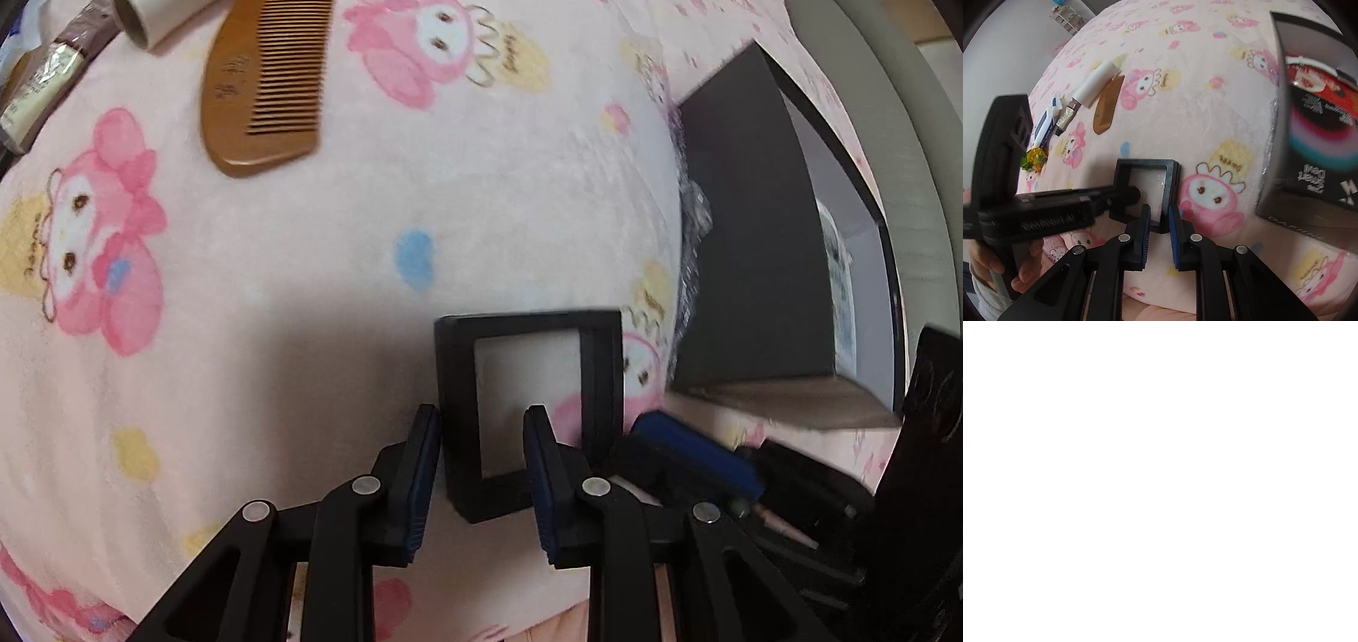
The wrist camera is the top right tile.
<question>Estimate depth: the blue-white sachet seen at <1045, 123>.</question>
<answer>27.0 centimeters.</answer>
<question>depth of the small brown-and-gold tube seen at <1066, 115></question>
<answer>27.3 centimeters.</answer>
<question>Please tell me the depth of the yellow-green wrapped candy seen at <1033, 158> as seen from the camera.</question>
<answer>26.2 centimeters.</answer>
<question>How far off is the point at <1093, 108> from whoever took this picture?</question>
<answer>24.4 centimeters.</answer>
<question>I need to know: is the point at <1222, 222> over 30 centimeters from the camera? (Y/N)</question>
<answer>N.</answer>
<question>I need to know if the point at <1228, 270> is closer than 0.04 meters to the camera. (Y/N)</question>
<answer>N.</answer>
